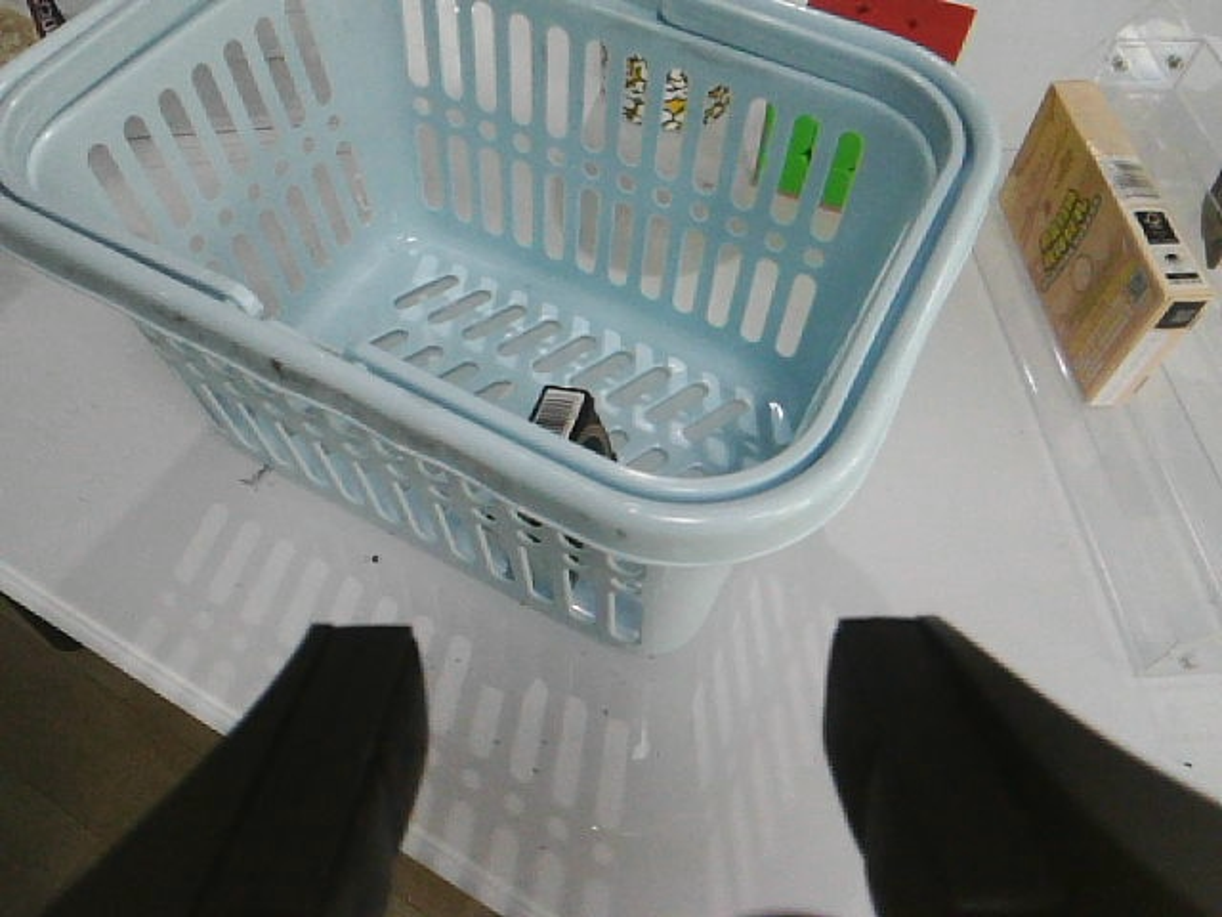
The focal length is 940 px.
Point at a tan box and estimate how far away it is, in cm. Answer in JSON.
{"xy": [1117, 277], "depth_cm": 45.3}
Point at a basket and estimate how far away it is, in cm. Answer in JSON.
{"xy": [384, 218], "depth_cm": 51.5}
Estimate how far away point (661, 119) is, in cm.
40.6
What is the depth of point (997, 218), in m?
0.563
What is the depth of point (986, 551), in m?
0.445
